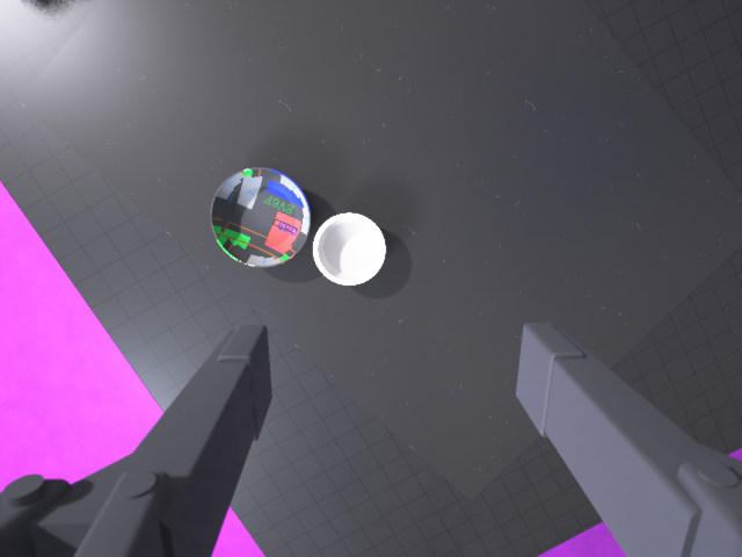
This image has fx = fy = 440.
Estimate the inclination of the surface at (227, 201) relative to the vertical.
43 deg
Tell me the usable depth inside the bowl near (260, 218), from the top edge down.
0.8 inches
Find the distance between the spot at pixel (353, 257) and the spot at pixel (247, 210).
4.1 inches
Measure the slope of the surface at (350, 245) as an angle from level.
0 deg
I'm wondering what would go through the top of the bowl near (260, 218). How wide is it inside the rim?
3.3 inches
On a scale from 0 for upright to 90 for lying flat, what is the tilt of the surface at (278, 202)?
90 deg
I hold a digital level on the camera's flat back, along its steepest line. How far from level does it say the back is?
11 deg
